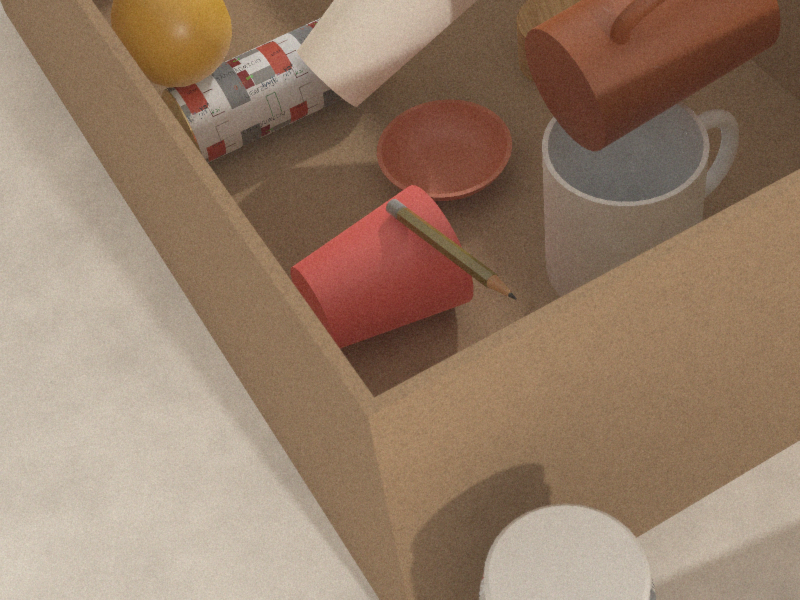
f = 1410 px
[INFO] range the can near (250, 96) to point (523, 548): 42.3 cm
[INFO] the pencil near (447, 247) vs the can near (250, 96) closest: The pencil
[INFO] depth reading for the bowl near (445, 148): 89.2 cm
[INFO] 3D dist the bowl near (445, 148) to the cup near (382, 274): 16.0 cm
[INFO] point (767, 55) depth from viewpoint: 90.0 cm
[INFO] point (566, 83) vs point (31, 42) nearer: Point (566, 83)
